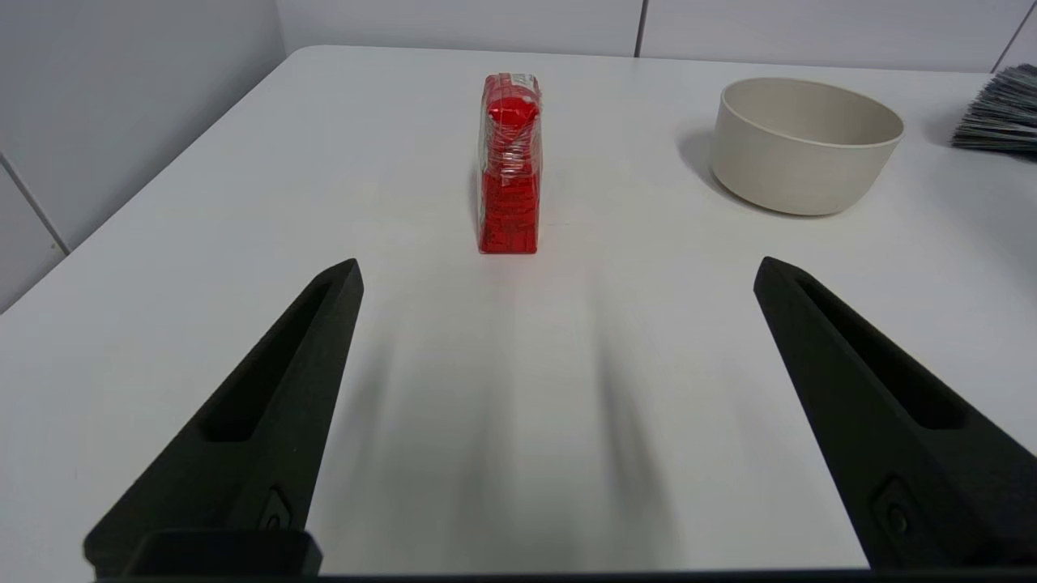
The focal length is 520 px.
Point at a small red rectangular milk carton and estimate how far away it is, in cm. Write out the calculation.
Pixel: (509, 126)
Edge pixels: (508, 253), (511, 74)
Size in the image = √((511 - 508)² + (253 - 74)²) = 179 px
True size ≈ 9.5 cm
Depth = focal length · true size / size in the image = 520 · 9.5 / 179 = 27.6 cm
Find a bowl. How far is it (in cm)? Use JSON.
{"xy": [812, 144], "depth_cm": 30.3}
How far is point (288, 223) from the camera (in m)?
0.319
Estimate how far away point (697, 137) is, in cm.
43.3
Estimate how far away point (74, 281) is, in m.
0.273
